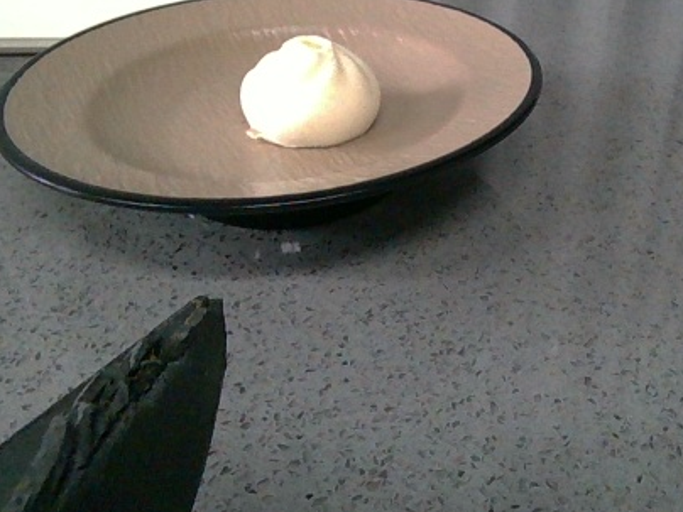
Q: What's the distance between the gripper's fingertips and the plate @ <122, 115>? A rough figure will do. Write numbers in words.
A: Two hundred thirty-eight millimetres.
